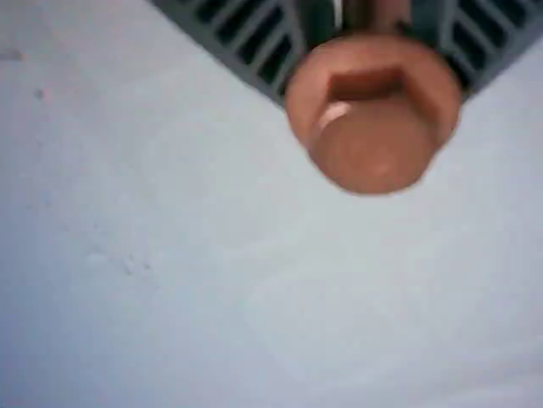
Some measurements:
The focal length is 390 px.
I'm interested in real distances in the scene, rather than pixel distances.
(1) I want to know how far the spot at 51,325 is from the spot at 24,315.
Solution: 1.4cm
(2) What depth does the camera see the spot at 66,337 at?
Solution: 19.2cm
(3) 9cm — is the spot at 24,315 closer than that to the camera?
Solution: no
